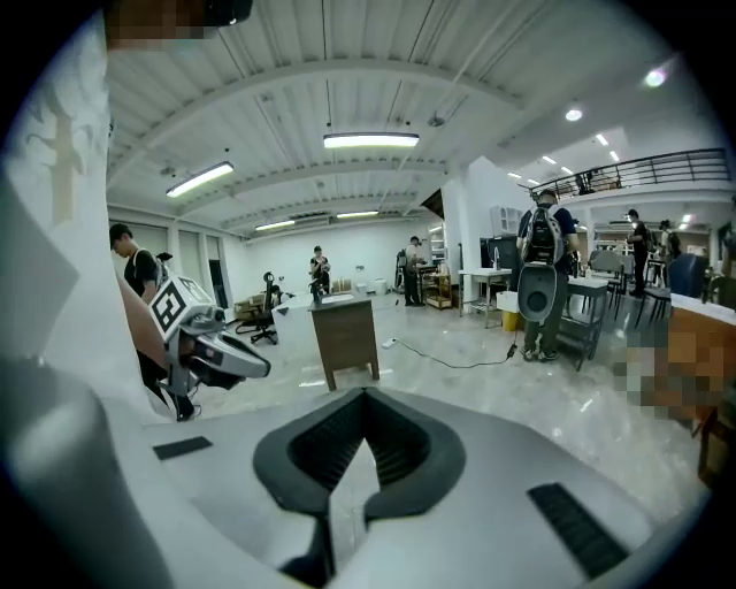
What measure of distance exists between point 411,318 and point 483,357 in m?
1.61

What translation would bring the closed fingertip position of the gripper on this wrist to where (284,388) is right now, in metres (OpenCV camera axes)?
(-0.778, 0.769, 1.378)

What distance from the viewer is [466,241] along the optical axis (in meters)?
2.70

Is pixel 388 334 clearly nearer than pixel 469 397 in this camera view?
No

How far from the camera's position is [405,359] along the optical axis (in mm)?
1789

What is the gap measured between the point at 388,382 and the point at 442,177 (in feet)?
12.81

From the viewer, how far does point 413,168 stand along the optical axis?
2734 millimetres

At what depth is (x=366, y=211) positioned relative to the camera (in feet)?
15.40

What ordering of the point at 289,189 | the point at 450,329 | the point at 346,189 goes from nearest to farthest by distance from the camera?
the point at 450,329 < the point at 289,189 < the point at 346,189

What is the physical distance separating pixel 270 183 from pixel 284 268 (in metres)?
2.87

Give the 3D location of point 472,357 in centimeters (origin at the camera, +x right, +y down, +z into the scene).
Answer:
(108.5, 56.1, 158.8)

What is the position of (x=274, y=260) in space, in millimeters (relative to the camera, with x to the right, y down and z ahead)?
(-2863, -1307, 4962)

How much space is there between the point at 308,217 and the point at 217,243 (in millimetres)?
2921

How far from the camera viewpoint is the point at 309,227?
480.7 centimetres

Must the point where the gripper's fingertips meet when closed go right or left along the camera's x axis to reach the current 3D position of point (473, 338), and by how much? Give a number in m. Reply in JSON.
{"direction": "right", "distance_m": 1.341}

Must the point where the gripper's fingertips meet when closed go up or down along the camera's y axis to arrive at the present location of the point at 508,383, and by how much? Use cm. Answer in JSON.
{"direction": "down", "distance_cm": 60.4}

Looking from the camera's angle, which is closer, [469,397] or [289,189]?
[469,397]

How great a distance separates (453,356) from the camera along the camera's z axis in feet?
5.54

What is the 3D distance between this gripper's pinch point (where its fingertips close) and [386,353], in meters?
1.95

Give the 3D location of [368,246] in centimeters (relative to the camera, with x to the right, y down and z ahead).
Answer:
(6.1, -166.9, 505.7)

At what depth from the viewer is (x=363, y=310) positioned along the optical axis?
4.385 feet

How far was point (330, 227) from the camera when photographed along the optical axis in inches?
190.82

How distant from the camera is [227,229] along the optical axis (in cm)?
399.6

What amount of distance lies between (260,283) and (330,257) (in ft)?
7.95

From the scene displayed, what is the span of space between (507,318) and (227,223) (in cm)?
667.9

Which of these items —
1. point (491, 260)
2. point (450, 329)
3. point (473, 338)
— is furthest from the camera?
point (491, 260)

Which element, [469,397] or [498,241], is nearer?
[469,397]
